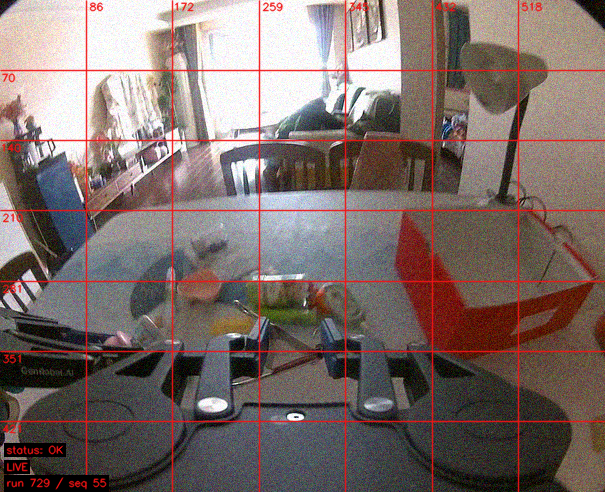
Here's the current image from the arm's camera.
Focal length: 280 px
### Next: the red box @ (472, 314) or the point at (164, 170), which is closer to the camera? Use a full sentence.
Looking at the red box @ (472, 314) and the point at (164, 170), the camera sits closer to the red box @ (472, 314).

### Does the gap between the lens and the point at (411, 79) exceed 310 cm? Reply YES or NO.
NO.

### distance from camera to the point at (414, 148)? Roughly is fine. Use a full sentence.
Measured from the camera, the point at (414, 148) is 97 cm away.

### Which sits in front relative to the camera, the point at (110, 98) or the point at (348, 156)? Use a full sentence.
Of the point at (110, 98) and the point at (348, 156), the lower depth value goes to the point at (348, 156).

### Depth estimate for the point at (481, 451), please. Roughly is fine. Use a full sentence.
Measured from the camera, the point at (481, 451) is 4 cm away.

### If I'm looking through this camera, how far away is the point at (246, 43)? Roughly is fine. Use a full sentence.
The point at (246, 43) sits 356 cm from the camera.

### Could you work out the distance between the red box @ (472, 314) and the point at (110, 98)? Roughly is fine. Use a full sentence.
The Euclidean distance from the red box @ (472, 314) to the point at (110, 98) measures 370 cm.

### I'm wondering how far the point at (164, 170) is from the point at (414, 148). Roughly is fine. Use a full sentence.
The actual distance between the point at (414, 148) and the point at (164, 170) is close to 354 cm.

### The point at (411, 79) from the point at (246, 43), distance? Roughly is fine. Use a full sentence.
The straight-line distance between the point at (411, 79) and the point at (246, 43) is 338 cm.

